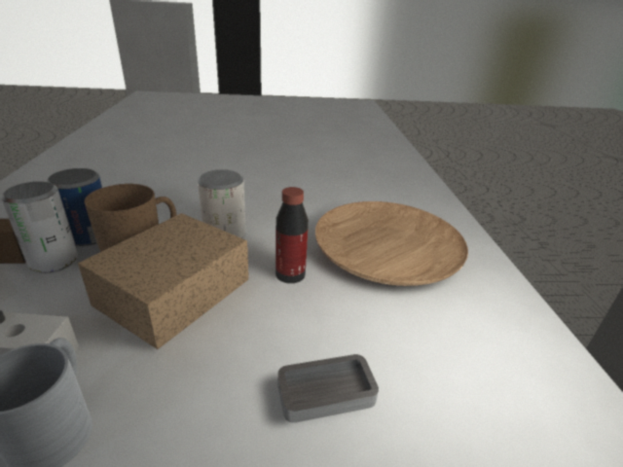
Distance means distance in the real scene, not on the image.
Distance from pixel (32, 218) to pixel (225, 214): 26 centimeters
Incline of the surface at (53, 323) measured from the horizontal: 0 deg
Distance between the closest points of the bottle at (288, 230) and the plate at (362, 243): 3 centimeters
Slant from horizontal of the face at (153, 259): 0 deg
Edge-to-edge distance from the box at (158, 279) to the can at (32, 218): 10 centimeters
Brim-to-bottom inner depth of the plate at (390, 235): 3 centimeters
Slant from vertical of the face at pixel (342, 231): 72 deg
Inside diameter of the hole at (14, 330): 2 centimeters
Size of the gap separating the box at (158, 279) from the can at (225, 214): 4 centimeters
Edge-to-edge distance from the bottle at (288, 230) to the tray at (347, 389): 16 centimeters
